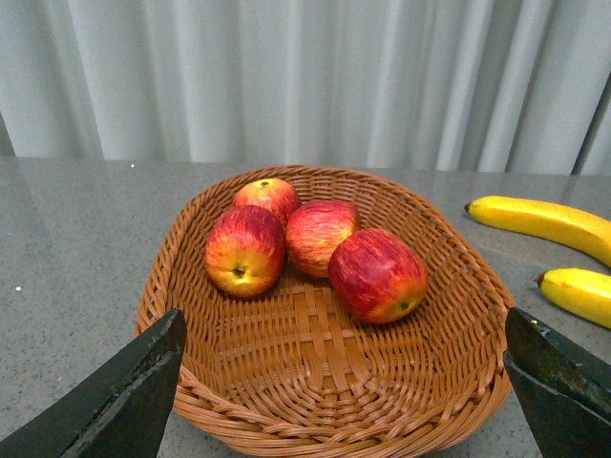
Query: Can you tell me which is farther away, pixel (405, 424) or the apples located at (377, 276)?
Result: That's the apples located at (377, 276).
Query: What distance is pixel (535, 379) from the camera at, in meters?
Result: Somewhere near 0.086 meters.
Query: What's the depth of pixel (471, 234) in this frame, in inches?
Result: About 18.1 inches from the camera.
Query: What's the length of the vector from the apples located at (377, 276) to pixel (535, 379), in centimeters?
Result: It comes to 17.7 centimeters.
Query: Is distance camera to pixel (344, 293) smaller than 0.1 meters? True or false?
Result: False.
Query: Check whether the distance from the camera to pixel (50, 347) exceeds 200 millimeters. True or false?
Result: True.
